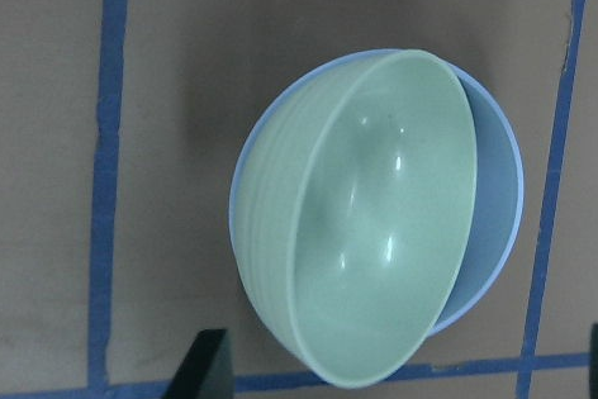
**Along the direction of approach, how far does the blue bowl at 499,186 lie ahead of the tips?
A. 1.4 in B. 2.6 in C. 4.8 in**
C. 4.8 in

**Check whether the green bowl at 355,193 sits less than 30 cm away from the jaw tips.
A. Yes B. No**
A. Yes

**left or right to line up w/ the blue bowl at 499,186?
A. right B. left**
A. right

